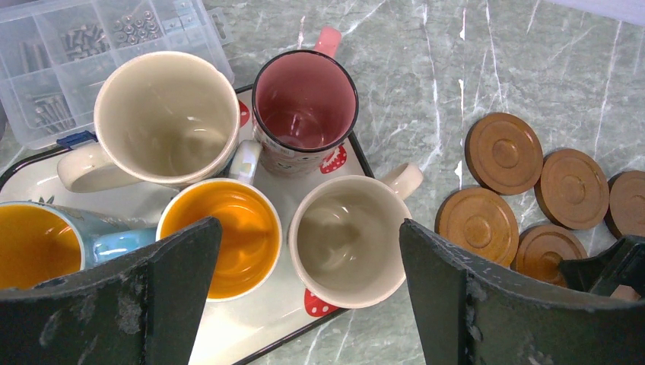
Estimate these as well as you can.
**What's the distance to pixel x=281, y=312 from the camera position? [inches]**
I'd estimate 13.5 in.

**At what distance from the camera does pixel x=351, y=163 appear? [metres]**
The camera is 0.383 m from pixel x=351, y=163.

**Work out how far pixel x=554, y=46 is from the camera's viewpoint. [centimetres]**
48.1 cm from the camera.

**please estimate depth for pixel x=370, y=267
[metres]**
It's roughly 0.287 m from the lens.

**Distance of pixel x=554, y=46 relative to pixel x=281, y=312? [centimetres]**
53.2 cm or so.

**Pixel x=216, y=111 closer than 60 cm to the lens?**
Yes.

